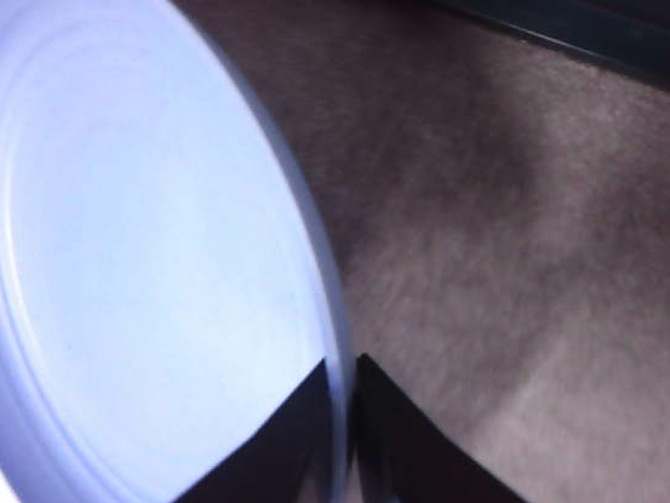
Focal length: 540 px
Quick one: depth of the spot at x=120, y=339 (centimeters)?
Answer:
I'd estimate 19.0 cm.
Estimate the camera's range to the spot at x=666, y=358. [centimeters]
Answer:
13.5 cm, roughly.
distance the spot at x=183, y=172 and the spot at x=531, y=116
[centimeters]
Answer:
Just about 9.5 cm.
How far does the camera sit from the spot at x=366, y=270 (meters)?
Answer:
It's roughly 0.169 m from the lens.
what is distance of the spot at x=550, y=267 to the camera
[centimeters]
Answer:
It's about 14.4 cm away.
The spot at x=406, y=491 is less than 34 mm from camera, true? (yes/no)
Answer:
No.
